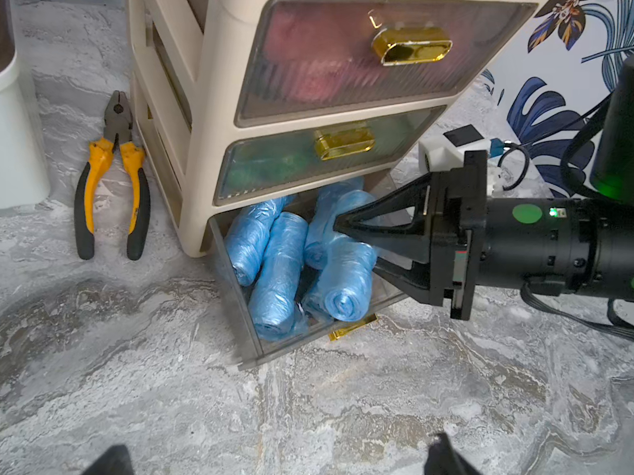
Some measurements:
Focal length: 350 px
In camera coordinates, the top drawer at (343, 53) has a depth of 172 millimeters.
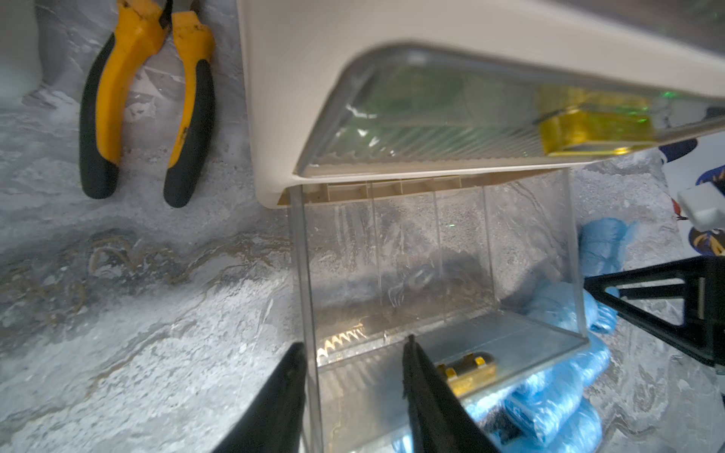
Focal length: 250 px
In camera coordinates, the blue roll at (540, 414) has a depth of 195 millimeters.
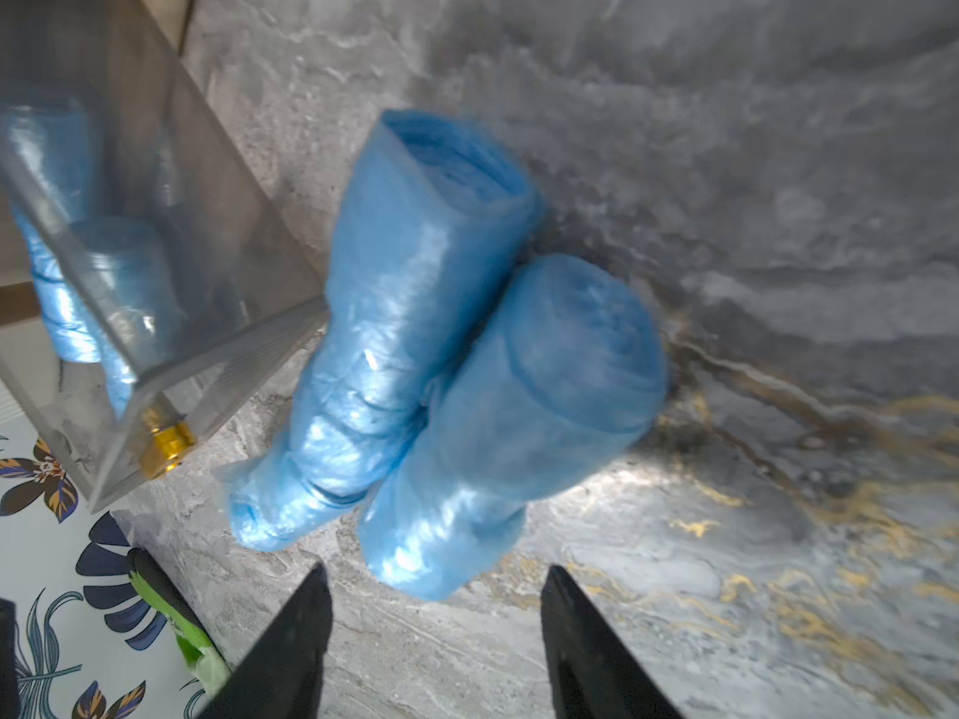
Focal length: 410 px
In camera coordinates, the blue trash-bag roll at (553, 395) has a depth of 72 millimeters.
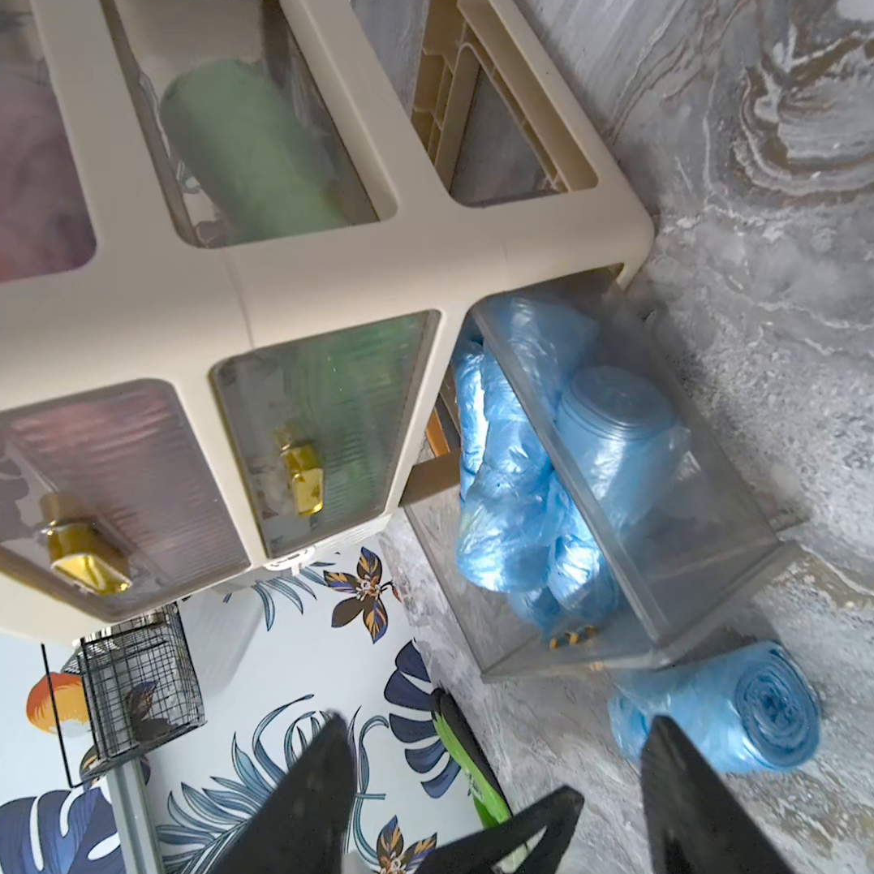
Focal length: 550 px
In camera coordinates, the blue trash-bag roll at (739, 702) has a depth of 188 millimeters.
